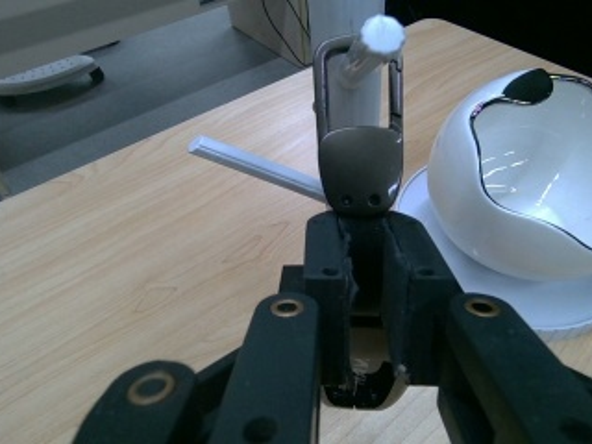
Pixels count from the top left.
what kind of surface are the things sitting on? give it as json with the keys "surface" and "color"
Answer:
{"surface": "wood-grain table", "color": "light brown"}
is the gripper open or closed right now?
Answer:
it's closed around a metal clip.
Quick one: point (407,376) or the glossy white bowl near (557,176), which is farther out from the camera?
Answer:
the glossy white bowl near (557,176)
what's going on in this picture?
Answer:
a black robot gripper is holding a metal carabiner-like clip over a light wood-grain table, near a white stand with pegs and a glossy white bowl-shaped object with a dark wavy rim.
